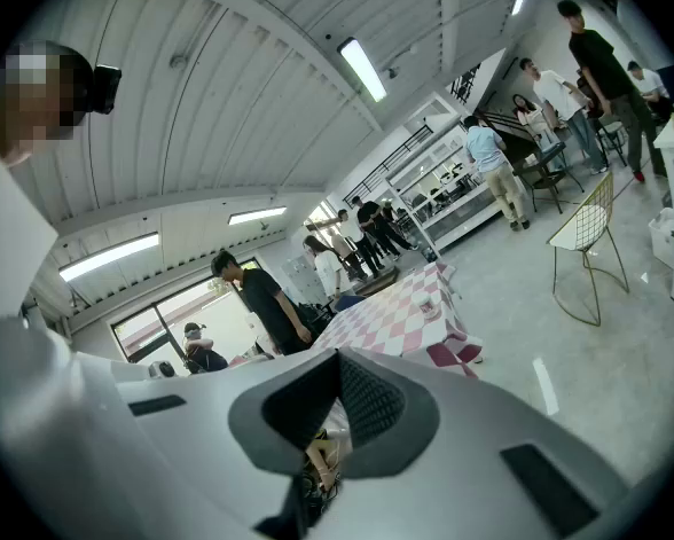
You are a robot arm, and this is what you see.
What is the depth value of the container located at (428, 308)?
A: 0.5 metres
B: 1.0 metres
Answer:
A
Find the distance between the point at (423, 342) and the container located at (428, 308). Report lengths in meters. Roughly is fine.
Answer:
0.1 metres
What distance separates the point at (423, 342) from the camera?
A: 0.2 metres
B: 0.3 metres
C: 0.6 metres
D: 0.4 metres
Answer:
D
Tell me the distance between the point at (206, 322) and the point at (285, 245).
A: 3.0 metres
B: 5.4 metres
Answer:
A
